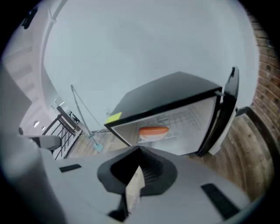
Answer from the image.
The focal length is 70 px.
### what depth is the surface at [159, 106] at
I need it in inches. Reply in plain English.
The camera is separated from the surface at [159, 106] by 6.5 in.

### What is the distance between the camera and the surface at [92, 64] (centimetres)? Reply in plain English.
The estimated depth of the surface at [92, 64] from the camera is 43.5 cm.

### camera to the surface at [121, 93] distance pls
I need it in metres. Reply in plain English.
Measured from the camera, the surface at [121, 93] is 0.569 m away.

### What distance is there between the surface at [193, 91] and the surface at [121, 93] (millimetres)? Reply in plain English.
The distance separating the surface at [193, 91] and the surface at [121, 93] is roughly 542 mm.

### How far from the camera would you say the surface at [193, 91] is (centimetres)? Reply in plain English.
Measured from the camera, the surface at [193, 91] is 14.5 cm away.

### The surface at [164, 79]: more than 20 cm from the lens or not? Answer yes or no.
yes

